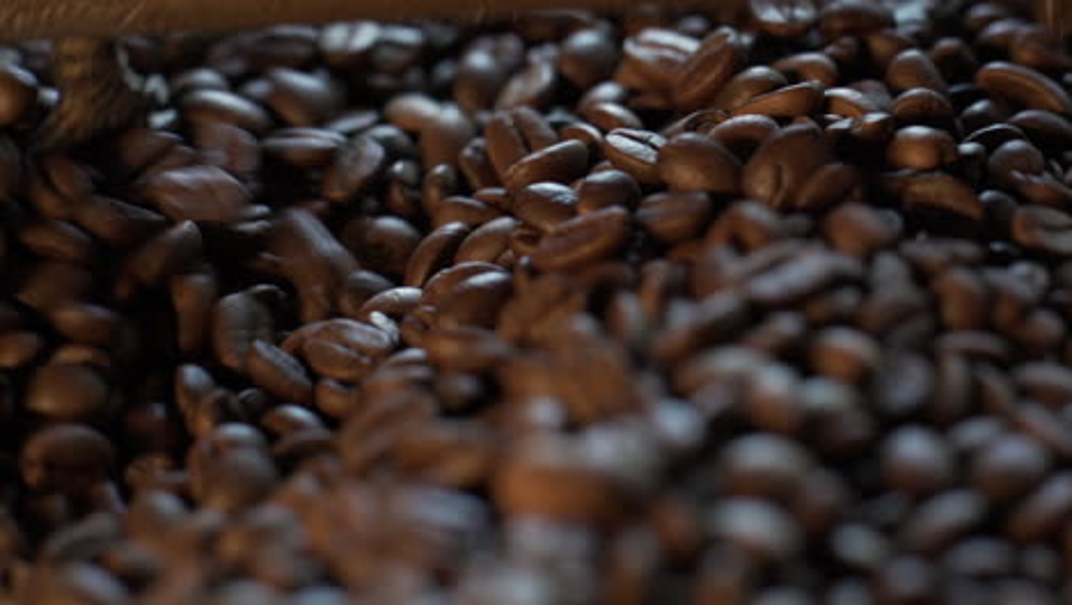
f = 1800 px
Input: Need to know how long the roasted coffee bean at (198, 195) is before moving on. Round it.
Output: 1 cm
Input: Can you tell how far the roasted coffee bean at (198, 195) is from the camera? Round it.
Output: 19 cm
